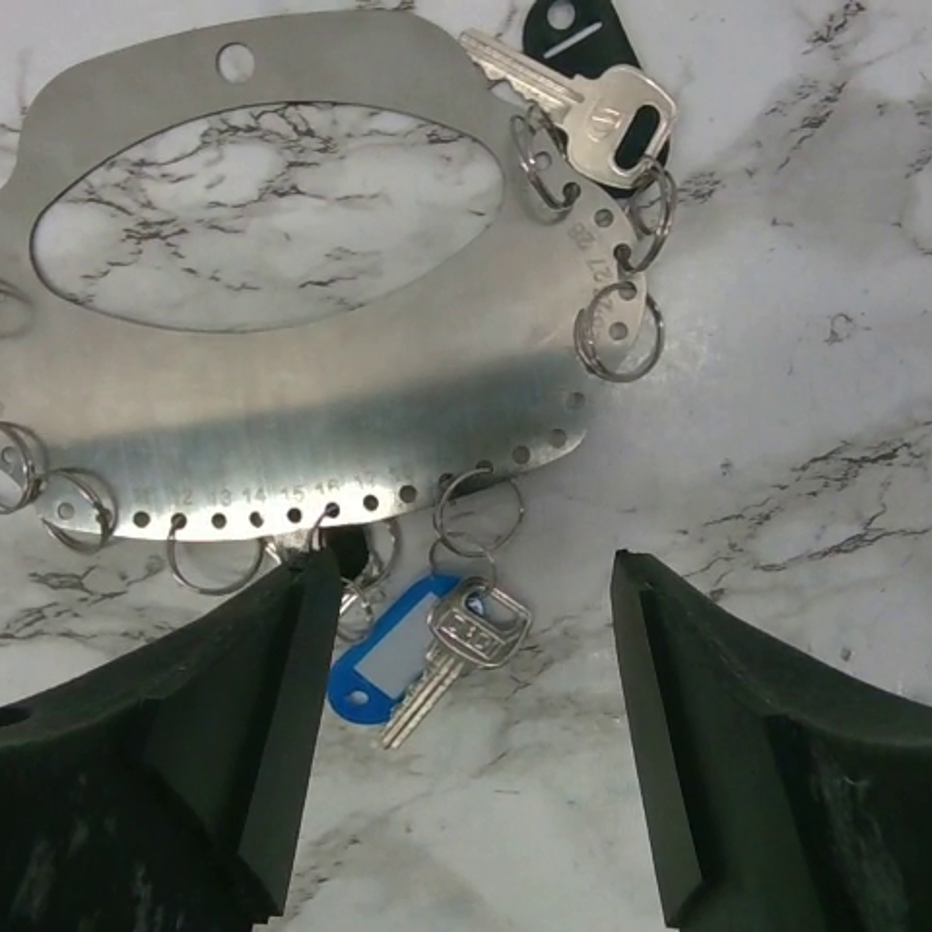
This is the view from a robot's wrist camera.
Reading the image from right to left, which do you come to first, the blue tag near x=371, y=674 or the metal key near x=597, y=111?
the metal key
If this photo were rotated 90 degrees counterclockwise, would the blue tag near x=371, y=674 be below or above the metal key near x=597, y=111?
below
